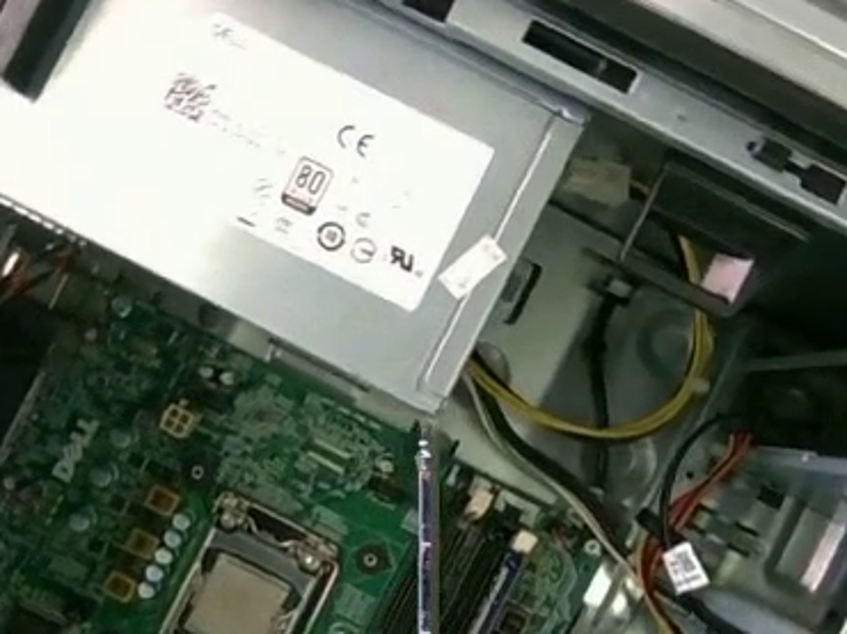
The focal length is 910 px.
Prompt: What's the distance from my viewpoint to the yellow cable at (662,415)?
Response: about 32 centimetres

